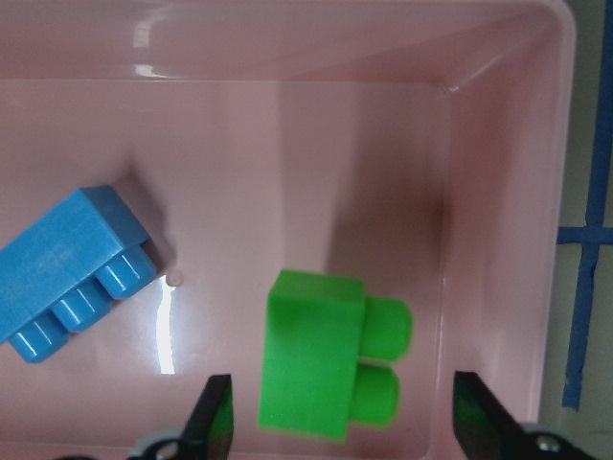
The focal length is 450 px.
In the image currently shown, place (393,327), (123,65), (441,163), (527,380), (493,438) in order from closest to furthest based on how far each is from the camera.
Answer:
(493,438), (527,380), (393,327), (123,65), (441,163)

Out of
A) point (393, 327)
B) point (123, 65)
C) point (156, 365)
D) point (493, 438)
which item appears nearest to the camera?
point (493, 438)

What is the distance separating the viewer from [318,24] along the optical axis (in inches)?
6.30

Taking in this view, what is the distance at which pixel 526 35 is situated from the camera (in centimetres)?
15.4

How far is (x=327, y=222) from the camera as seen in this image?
0.252 meters

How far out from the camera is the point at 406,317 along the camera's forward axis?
18.9 centimetres

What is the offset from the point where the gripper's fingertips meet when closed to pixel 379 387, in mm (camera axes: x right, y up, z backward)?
(18, -7, -23)

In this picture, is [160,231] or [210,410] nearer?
[210,410]

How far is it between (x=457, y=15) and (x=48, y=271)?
219mm

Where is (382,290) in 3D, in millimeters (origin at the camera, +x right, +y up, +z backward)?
(43, -35, -256)

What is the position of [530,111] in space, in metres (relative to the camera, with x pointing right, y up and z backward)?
(0.080, 0.042, -0.160)

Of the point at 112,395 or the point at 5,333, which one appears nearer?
the point at 5,333

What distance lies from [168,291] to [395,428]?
15.8 cm

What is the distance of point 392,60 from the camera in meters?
0.203

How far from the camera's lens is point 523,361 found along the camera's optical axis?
0.166 meters

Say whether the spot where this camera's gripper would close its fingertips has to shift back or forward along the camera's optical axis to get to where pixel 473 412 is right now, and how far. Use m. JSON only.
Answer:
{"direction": "back", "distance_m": 0.030}

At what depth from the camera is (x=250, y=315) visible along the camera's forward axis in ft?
0.858

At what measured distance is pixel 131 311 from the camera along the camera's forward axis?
26.4 centimetres

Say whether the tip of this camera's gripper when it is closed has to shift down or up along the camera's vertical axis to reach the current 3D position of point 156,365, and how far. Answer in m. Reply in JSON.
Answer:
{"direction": "down", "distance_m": 0.024}

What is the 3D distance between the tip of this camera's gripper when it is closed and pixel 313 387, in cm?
2.0

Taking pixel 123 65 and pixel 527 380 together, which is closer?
pixel 527 380

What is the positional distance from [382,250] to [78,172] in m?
0.179

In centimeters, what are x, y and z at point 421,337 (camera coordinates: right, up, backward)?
(6.6, -6.3, -26.0)

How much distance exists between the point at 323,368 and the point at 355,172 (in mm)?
114

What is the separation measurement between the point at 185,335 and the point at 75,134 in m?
0.131

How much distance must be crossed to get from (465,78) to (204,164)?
5.66 inches

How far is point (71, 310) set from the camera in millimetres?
233
